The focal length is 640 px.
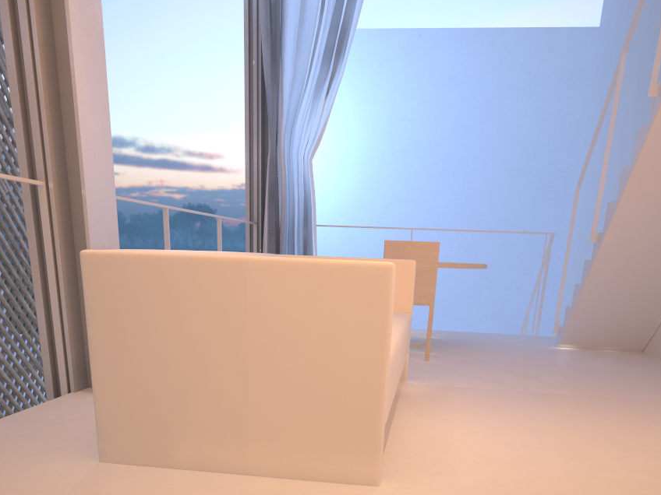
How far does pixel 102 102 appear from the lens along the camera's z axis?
1.73 m

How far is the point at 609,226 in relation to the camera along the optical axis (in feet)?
7.83

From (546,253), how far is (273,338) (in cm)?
279

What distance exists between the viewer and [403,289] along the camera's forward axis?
1945 millimetres

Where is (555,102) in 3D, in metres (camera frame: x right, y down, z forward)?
(2.82, -1.68, 9.31)

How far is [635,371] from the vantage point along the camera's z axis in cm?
232

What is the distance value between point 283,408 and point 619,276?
194 cm

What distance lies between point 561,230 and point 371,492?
29.0 ft

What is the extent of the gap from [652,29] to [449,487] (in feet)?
11.1

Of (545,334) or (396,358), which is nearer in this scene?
(396,358)

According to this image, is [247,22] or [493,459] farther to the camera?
[247,22]

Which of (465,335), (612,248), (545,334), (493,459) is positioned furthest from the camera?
(545,334)

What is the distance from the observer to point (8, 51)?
1.64 meters

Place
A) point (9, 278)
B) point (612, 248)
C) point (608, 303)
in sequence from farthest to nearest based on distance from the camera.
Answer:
point (9, 278) > point (608, 303) > point (612, 248)

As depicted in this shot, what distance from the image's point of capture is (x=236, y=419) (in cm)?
103

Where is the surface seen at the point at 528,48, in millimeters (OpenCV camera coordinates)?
(2440, -2260, 9372)

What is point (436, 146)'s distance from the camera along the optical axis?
9.53m

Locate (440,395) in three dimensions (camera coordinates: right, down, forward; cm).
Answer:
(30, 39, 176)

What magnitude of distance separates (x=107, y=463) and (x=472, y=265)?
6.05 ft

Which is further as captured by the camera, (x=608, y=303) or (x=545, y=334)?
(x=545, y=334)

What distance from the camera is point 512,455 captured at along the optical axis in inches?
47.3

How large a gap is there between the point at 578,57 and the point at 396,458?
8984 mm

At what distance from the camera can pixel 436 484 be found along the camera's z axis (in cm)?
101
